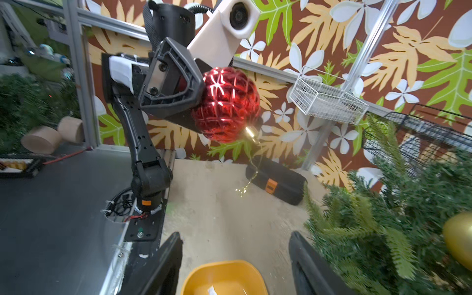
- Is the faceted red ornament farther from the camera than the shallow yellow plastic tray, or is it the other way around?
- The shallow yellow plastic tray
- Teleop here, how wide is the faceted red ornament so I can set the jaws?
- 0.044 metres
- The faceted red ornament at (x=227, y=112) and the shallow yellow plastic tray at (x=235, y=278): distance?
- 0.400 metres
